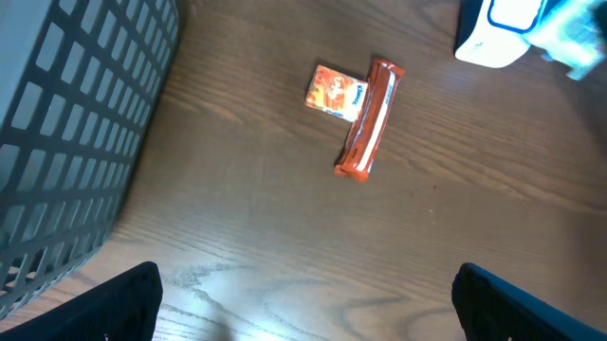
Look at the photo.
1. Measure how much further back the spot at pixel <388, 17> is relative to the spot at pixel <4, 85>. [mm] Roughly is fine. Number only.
313
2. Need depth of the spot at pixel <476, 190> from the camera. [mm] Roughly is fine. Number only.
463
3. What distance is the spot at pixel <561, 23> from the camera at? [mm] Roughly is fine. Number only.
352
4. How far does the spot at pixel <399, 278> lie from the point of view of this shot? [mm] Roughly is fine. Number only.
438
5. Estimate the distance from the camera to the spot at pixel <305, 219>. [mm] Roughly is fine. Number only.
428
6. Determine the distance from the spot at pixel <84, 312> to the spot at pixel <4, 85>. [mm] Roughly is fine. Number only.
154
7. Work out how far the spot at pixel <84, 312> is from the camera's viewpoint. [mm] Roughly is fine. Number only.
66
